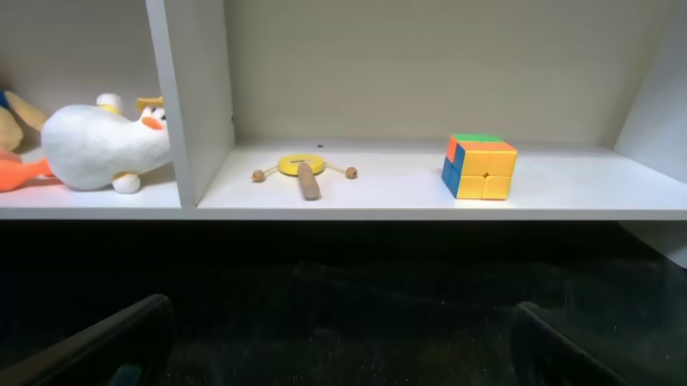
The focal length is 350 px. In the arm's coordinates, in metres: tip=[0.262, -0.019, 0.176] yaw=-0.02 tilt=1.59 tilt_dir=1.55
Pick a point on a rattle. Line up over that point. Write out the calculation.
Rattle: pixel (298, 165)
Spot straight below the gripper: below the image
Error right in the image ≈ -0.051 m
Error up in the image ≈ 0.279 m
Image right, in the arm's axes = (cos(yaw), sin(yaw)) = (cos(-0.02), sin(-0.02)) = (1.000, -0.020)
Image up, in the arm's axes = (-sin(yaw), cos(yaw)) = (0.020, 1.000)
Move = error right × image right + error up × image up = -0.051 × (1.000, -0.020) + 0.279 × (0.020, 1.000) = (-0.045, 0.280) m
New position = tip + move = (0.262, -0.019) + (-0.045, 0.280) = (0.217, 0.261) m
Length of the move = √((-0.045)² + 0.280²) = 0.284 m
Lined up already (within 0.02 m)? 0.284 ≥ 0.02, so no
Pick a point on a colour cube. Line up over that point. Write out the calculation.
Colour cube: pixel (480, 159)
Spot straight below the gripper: below the image
Error right in the image ≈ 0.121 m
Error up in the image ≈ 0.226 m
Image right, in the arm's axes = (cos(yaw), sin(yaw)) = (cos(-0.02), sin(-0.02)) = (1.000, -0.020)
Image up, in the arm's axes = (-sin(yaw), cos(yaw)) = (0.020, 1.000)
Move = error right × image right + error up × image up = 0.121 × (1.000, -0.020) + 0.226 × (0.020, 1.000) = (0.126, 0.224) m
New position = tip + move = (0.262, -0.019) + (0.126, 0.224) = (0.388, 0.205) m
Length of the move = √(0.126² + 0.224²) = 0.257 m
Lined up already (within 0.02 m)? 0.257 ≥ 0.02, so no
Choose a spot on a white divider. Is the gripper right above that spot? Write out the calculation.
White divider: pixel (187, 21)
Spot straight below the gripper: below the image
Error right in the image ≈ -0.134 m
Error up in the image ≈ 0.244 m
Image right, in the arm's axes = (cos(yaw), sin(yaw)) = (cos(-0.02), sin(-0.02)) = (1.000, -0.020)
Image up, in the arm's axes = (-sin(yaw), cos(yaw)) = (0.020, 1.000)
Move = error right × image right + error up × image up = -0.134 × (1.000, -0.020) + 0.244 × (0.020, 1.000) = (-0.129, 0.247) m
New position = tip + move = (0.262, -0.019) + (-0.129, 0.247) = (0.133, 0.228) m
Length of the move = √((-0.129)² + 0.247²) = 0.279 m
Lined up (within 0.02 m)? 0.279 ≥ 0.02, so no
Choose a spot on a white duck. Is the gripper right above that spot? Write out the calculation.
White duck: pixel (103, 149)
Spot straight below the gripper: below the image
Error right in the image ≈ -0.214 m
Error up in the image ≈ 0.214 m
Image right, in the arm's axes = (cos(yaw), sin(yaw)) = (cos(-0.02), sin(-0.02)) = (1.000, -0.020)
Image up, in the arm's axes = (-sin(yaw), cos(yaw)) = (0.020, 1.000)
Move = error right × image right + error up × image up = -0.214 × (1.000, -0.020) + 0.214 × (0.020, 1.000) = (-0.210, 0.218) m
New position = tip + move = (0.262, -0.019) + (-0.210, 0.218) = (0.052, 0.199) m
Length of the move = √((-0.210)² + 0.218²) = 0.303 m
Lined up (within 0.02 m)? 0.303 ≥ 0.02, so no
